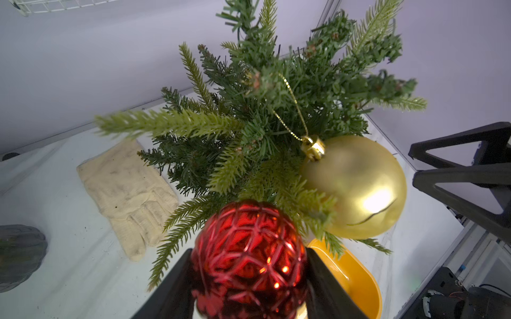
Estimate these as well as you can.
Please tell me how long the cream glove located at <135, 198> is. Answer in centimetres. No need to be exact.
24 centimetres.

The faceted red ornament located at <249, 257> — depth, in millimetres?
68 millimetres.

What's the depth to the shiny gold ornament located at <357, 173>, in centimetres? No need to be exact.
9 centimetres.

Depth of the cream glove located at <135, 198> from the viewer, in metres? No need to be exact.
0.40 metres.

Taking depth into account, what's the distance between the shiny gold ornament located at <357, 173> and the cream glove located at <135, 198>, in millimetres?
445 millimetres.

